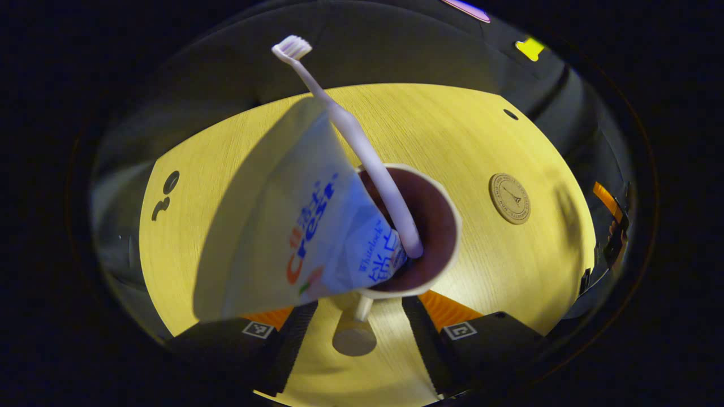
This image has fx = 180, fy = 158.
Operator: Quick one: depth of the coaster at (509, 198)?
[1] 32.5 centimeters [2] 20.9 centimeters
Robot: 2
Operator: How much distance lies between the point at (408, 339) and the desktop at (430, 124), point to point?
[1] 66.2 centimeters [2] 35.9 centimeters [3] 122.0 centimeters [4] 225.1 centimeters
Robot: 2
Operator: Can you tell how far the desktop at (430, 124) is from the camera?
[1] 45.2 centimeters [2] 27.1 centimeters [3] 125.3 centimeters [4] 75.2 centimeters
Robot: 2
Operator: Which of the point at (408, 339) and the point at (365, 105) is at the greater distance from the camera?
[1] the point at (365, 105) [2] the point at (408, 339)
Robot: 1
